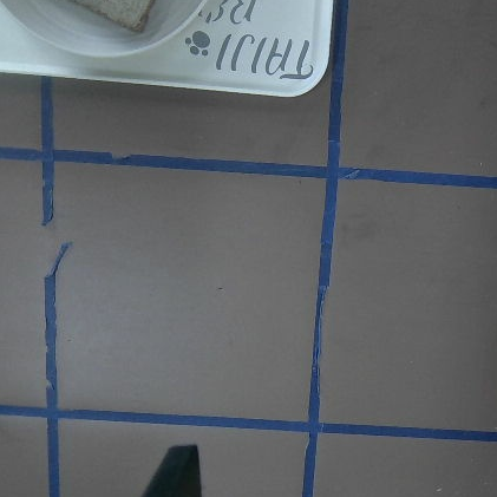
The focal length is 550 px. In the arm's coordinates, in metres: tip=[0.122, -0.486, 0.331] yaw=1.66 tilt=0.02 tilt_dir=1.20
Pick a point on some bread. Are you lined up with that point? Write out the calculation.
Bread: at (129, 2)
Where the gripper would land: (331, 278)
Gap right in the picture ≈ -0.153 m
Gap up in the picture ≈ 0.225 m
Picture right, in the arm's axes = (cos(yaw), sin(yaw)) = (cos(1.66), sin(1.66)) = (-0.089, 0.996)
Picture up, in the arm's axes = (-sin(yaw), cos(yaw)) = (-0.996, -0.089)
Move = gap right · picture right + gap up · picture up = -0.153 · (-0.089, 0.996) + 0.225 · (-0.996, -0.089) = (-0.210, -0.172) m
Target = tip + move = (0.122, -0.486) + (-0.210, -0.172) = (-0.088, -0.658) m
Length of the move = √((-0.210)² + (-0.172)²) = 0.271 m
Lined up (within 0.02 m)? 0.271 ≥ 0.02, so no
